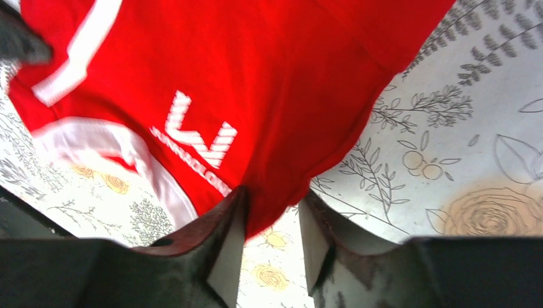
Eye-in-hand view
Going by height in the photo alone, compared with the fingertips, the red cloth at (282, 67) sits higher.
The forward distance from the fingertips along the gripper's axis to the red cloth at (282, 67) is 0.03 metres.
